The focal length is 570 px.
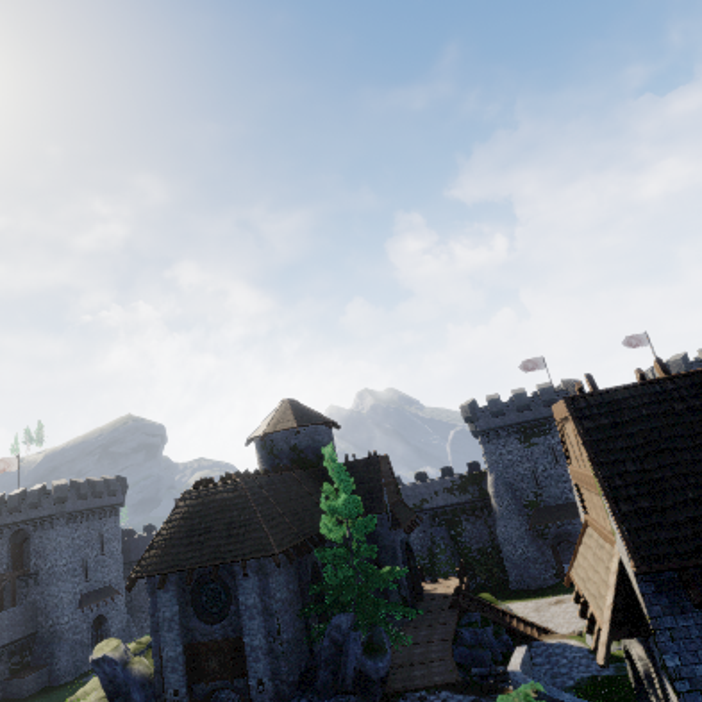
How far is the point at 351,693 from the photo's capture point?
79.3 ft

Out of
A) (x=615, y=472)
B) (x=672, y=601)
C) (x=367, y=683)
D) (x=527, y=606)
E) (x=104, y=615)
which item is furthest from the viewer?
(x=104, y=615)

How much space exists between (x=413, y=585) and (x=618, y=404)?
2995 centimetres

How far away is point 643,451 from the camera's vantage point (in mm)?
12564

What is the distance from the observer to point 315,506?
1329 inches

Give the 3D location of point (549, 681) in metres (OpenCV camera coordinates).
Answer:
(8.78, 14.67, 29.53)

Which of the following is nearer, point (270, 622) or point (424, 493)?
point (270, 622)

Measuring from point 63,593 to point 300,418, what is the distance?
35123 mm

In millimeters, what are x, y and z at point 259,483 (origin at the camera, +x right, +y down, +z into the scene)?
(-4725, 6388, 29656)

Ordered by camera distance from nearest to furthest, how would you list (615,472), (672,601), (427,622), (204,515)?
(672,601)
(615,472)
(204,515)
(427,622)

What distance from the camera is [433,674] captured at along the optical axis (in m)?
26.6

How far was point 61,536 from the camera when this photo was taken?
190 ft

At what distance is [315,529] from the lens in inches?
1219

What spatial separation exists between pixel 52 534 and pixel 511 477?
4560 cm

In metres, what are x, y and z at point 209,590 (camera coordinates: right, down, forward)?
(-6.32, 10.20, 26.39)

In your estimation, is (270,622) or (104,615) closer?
(270,622)

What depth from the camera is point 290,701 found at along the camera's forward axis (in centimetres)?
2466

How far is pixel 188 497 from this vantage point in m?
28.2

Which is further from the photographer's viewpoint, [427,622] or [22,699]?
[22,699]

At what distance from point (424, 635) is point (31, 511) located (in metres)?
44.4

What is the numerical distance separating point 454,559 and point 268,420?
101 feet

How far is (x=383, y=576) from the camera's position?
2696 cm

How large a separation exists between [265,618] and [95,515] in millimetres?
45429
